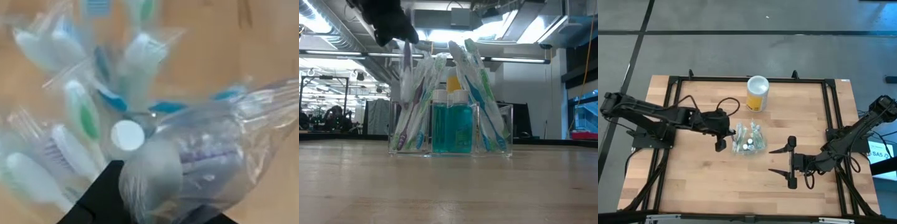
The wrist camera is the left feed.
As for the surface at (249,203) and the surface at (210,198), the farther away is the surface at (249,203).
As for the surface at (181,59) and the surface at (279,23), the farther away is the surface at (279,23).
As for the surface at (255,223) and the surface at (178,25), the farther away is the surface at (178,25).
From where the picture was taken, the surface at (169,30) is about 43 cm away.
